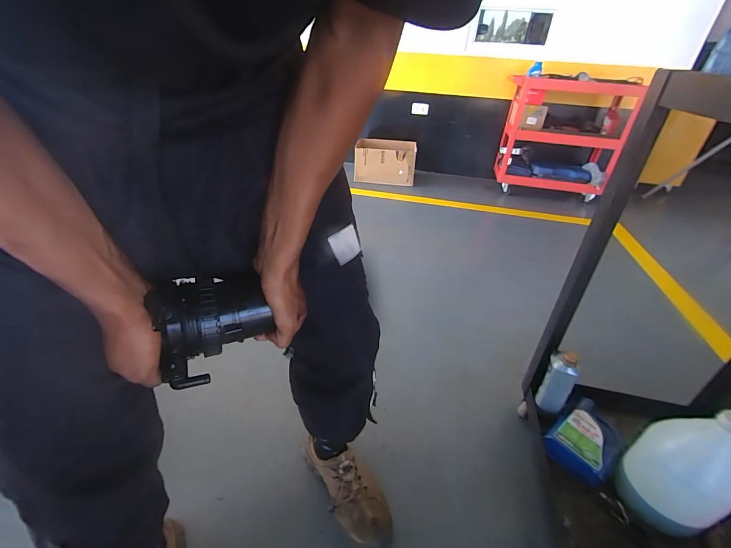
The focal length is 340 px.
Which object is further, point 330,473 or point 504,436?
point 504,436

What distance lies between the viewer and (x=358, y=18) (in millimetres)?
292

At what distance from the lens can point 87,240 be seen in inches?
11.81

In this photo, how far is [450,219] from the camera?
2.39 meters

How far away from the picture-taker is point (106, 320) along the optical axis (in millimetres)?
335

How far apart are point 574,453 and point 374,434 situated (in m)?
0.51

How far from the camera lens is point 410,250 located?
242.3 centimetres

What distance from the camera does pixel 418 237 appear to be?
245.1 cm

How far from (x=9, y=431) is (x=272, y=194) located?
31.3 centimetres

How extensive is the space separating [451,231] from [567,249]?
84.8 cm

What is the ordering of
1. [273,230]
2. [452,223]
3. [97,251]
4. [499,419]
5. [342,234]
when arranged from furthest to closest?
[452,223], [499,419], [342,234], [273,230], [97,251]

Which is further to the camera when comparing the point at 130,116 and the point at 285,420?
the point at 285,420

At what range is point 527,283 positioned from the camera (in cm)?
171.7

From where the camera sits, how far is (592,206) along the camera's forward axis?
2.21 m

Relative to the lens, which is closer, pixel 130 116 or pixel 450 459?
pixel 130 116

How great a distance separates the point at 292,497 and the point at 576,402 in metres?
0.79

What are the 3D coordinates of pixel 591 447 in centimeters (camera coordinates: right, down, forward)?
(54.1, 41.5, 81.5)

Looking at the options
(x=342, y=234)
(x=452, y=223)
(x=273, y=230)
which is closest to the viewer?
(x=273, y=230)

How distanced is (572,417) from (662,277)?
1.36 meters

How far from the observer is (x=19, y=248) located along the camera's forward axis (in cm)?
26.2

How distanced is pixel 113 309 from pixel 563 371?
90.3 cm

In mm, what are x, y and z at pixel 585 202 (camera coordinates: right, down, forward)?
(1466, -478, 2265)

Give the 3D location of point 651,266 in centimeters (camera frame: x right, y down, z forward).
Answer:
(156.9, -4.3, 187.0)
